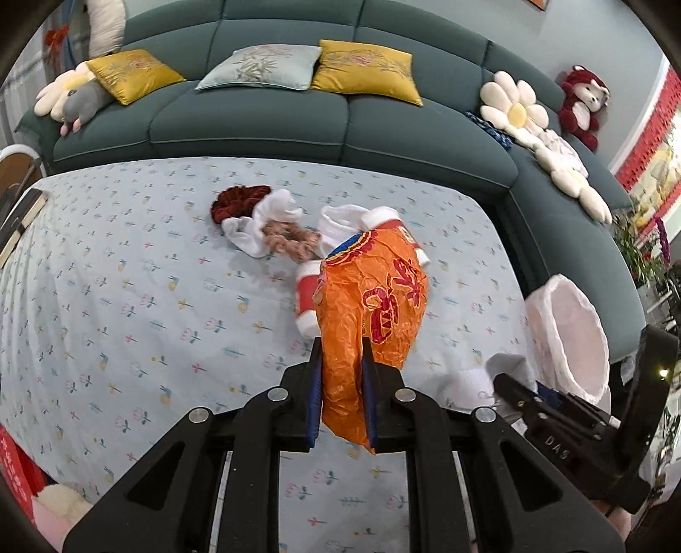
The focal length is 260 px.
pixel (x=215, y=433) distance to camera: 62 mm
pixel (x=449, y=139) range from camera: 779 mm
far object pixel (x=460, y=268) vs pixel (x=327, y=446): pixel (x=460, y=268)
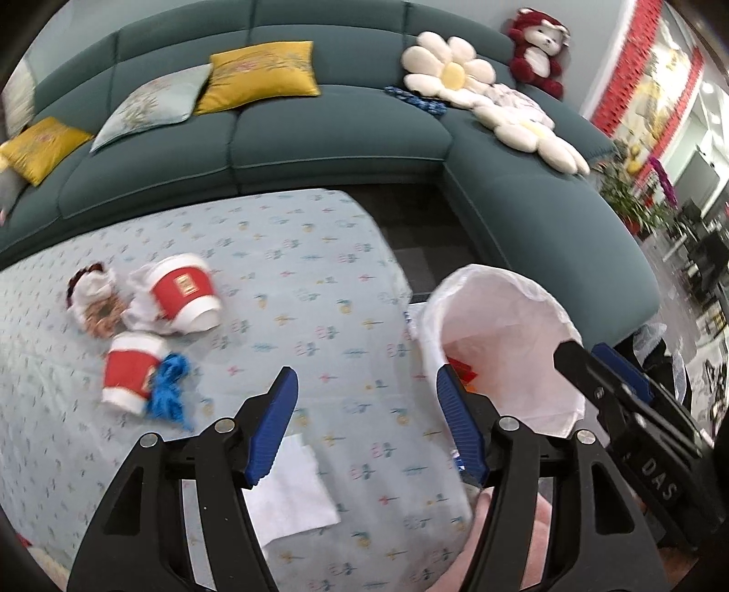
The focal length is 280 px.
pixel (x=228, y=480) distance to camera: 55 mm
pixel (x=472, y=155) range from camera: 749 mm
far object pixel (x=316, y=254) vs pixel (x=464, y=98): pixel (x=464, y=98)
